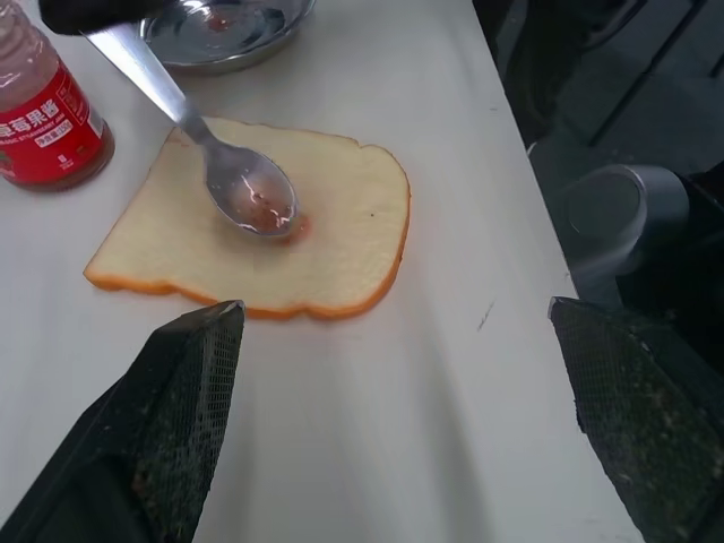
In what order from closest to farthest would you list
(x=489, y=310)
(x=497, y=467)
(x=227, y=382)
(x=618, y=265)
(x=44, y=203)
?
(x=227, y=382)
(x=497, y=467)
(x=489, y=310)
(x=44, y=203)
(x=618, y=265)

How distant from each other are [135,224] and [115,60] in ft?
0.260

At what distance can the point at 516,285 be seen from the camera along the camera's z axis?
0.197 m

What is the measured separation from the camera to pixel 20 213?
22.5 cm

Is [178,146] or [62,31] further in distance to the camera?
[178,146]

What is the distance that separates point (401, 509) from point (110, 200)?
201 mm

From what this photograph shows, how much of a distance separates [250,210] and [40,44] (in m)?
0.117

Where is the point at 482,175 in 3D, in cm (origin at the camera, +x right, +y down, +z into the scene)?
(6.2, -5.0, 22.9)

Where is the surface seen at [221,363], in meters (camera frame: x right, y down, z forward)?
(-0.026, 0.017, 0.084)

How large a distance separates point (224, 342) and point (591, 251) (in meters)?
0.311

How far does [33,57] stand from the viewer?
18.6 cm

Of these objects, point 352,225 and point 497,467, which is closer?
point 497,467

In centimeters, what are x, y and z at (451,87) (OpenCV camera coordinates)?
(5.3, -11.0, 26.2)

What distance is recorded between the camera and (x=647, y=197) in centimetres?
29.5

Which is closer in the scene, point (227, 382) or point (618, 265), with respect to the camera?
point (227, 382)

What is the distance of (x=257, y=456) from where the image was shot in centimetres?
16.5

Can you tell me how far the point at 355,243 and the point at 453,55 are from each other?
0.505ft

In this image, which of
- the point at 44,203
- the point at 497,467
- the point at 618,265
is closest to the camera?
the point at 497,467

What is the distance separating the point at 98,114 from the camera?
23.7 cm

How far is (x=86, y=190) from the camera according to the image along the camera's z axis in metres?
0.232

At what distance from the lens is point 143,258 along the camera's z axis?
20.0 cm

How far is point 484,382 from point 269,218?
0.361ft

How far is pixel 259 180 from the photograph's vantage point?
184 mm
